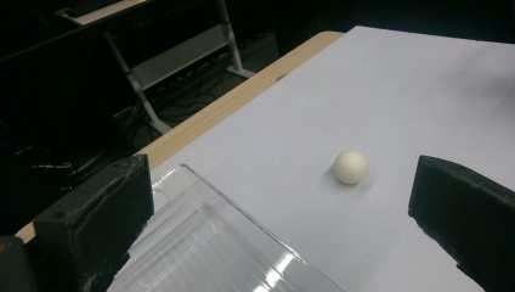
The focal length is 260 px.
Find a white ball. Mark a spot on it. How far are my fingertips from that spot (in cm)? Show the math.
Where the fingertips would meet: pixel (280, 163), depth ≈ 11.4 cm
White ball: pixel (351, 163), depth ≈ 30.4 cm
Ahead = object depth - fingertip depth = 30.4 - 11.4 = 19.0 cm
Right of the fingertips ≈ 9.9 cm
Down from the fingertips ≈ 1.3 cm
Distance = sqrt(ahead^2 + right^2 + down^2) = sqrt(19.0^2 + 9.9^2 + 1.3^2) = 21.5 cm
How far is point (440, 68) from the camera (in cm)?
46.1
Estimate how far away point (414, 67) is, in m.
0.478
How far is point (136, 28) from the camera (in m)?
1.597
